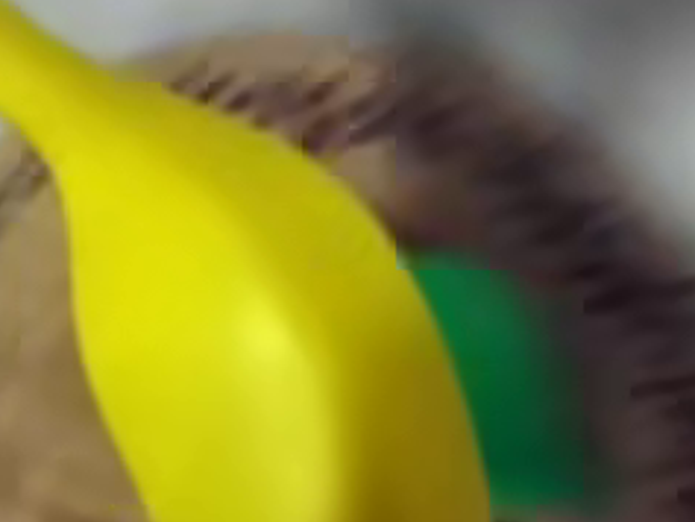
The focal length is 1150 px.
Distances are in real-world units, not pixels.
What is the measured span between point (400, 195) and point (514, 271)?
39 millimetres

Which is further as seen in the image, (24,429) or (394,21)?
(24,429)

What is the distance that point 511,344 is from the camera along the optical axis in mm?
281

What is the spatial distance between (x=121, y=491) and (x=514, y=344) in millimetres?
149

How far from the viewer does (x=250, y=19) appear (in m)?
0.35

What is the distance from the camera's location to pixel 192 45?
34.7 cm

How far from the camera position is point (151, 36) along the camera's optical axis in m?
0.36

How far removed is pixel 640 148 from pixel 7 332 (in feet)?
0.70

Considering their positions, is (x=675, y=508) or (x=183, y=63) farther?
(x=183, y=63)

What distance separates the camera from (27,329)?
1.219ft

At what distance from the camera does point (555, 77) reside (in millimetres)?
319

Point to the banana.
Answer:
[256, 417]

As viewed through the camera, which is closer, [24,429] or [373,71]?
[373,71]

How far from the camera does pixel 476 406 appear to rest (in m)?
0.27

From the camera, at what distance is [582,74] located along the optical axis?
0.32m

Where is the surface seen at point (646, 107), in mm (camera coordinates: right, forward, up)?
(83, 311, 44)

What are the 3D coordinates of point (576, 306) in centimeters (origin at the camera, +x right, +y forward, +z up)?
(6.3, 31.0, -1.2)
